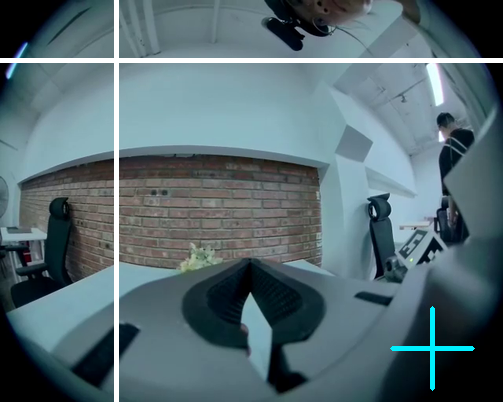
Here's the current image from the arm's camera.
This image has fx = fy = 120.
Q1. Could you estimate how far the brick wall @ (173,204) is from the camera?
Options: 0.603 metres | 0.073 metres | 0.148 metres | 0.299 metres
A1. 0.603 metres

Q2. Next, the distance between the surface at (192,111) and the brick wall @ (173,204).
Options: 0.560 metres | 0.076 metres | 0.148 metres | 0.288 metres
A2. 0.560 metres

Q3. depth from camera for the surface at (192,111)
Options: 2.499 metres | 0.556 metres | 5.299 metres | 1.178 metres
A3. 0.556 metres

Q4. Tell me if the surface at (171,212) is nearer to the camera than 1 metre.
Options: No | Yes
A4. Yes

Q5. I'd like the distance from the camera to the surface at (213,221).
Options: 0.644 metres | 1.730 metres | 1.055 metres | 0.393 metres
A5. 0.644 metres

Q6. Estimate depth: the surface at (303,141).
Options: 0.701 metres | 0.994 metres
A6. 0.701 metres

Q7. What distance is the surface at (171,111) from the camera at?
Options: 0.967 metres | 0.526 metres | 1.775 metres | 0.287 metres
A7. 0.526 metres

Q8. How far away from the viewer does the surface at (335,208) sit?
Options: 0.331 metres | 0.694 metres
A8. 0.694 metres

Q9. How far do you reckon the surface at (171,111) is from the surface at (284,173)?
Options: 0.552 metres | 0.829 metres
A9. 0.829 metres

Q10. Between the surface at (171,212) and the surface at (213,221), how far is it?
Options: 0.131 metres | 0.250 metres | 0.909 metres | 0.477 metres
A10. 0.250 metres

